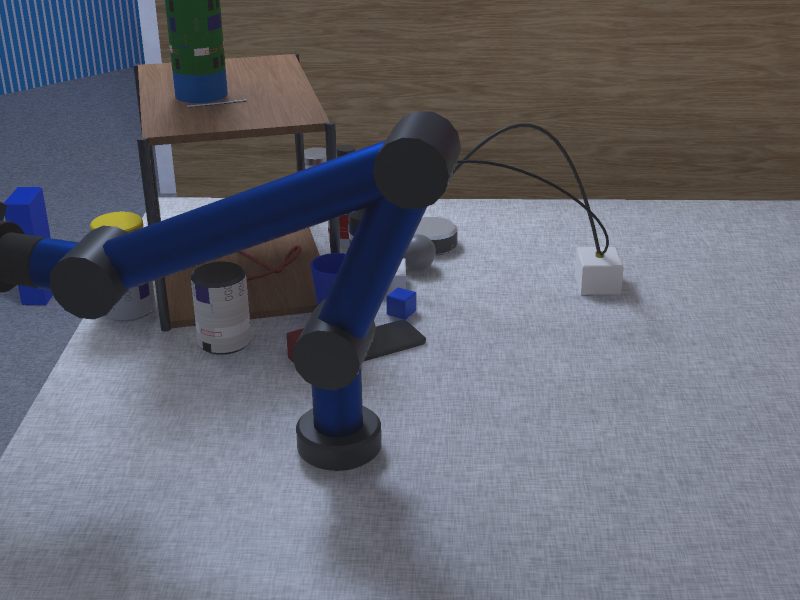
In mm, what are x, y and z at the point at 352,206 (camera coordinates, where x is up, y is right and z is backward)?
(97, -49, -1160)

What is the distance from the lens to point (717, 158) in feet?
7.149

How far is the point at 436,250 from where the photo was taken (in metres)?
1.801

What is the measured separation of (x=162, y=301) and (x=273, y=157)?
2.297 ft

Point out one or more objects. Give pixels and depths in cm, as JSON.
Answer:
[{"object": "ball", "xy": [420, 253], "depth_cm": 172.8}]

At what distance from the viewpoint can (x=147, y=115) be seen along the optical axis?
1552 mm

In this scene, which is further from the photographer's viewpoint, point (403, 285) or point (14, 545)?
point (403, 285)

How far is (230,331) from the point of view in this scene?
1522 millimetres

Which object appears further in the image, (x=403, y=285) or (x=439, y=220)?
(x=439, y=220)

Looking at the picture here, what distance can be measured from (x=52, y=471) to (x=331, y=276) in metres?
0.451

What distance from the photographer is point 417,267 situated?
1742mm

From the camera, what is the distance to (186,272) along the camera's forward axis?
1.740m

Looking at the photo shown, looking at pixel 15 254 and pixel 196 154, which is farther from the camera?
pixel 196 154

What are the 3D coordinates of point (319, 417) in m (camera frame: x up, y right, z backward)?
(-0.136, -0.093, -1.299)

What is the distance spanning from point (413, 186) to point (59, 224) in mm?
2752

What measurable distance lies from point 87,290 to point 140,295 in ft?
1.287

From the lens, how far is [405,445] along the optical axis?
134.7cm

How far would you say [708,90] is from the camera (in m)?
2.116
